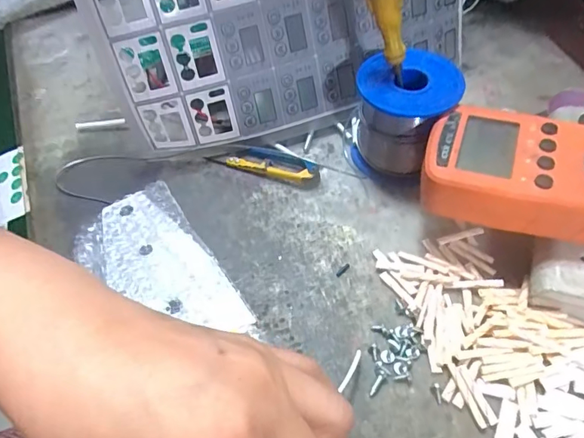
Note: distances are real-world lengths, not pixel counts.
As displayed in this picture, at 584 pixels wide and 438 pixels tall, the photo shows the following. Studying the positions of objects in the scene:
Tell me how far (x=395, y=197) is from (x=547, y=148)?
96 millimetres

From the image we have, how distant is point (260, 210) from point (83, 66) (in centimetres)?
23.5

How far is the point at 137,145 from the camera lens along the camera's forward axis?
35.1 centimetres

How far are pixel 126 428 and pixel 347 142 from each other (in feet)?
0.85

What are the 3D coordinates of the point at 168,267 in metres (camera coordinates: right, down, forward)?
(-0.071, 0.027, 0.267)

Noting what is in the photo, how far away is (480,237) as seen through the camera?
0.958 feet

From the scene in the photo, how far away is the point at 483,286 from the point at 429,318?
3.8cm

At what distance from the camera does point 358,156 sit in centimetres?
34.2

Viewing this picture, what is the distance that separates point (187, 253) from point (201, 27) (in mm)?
141

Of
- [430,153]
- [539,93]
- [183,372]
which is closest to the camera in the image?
[183,372]

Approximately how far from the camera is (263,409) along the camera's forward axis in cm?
15.3

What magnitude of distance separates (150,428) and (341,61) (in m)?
0.28

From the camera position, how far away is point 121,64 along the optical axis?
287 millimetres

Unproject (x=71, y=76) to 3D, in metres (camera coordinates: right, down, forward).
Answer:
(-0.194, -0.126, 0.411)

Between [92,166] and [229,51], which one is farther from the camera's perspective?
[92,166]

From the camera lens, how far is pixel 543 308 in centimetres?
25.6

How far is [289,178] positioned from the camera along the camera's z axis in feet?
1.07

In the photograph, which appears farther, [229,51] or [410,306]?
[229,51]

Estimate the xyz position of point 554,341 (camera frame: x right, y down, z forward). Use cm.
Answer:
(13.8, 6.5, 24.6)

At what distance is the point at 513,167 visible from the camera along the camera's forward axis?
9.78 inches

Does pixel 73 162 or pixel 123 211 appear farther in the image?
pixel 73 162

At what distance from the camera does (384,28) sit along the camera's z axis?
276 millimetres

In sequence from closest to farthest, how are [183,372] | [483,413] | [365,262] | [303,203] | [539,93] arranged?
[183,372] < [483,413] < [365,262] < [303,203] < [539,93]
